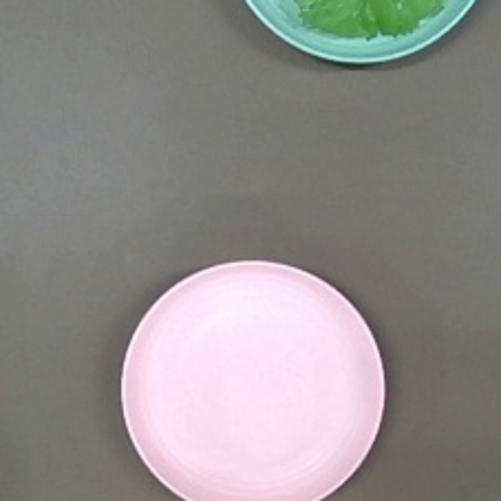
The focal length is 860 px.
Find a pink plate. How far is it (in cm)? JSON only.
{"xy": [252, 369], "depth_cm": 66.5}
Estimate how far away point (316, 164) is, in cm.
64.4
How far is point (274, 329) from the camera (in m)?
0.659
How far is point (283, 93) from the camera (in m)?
0.635
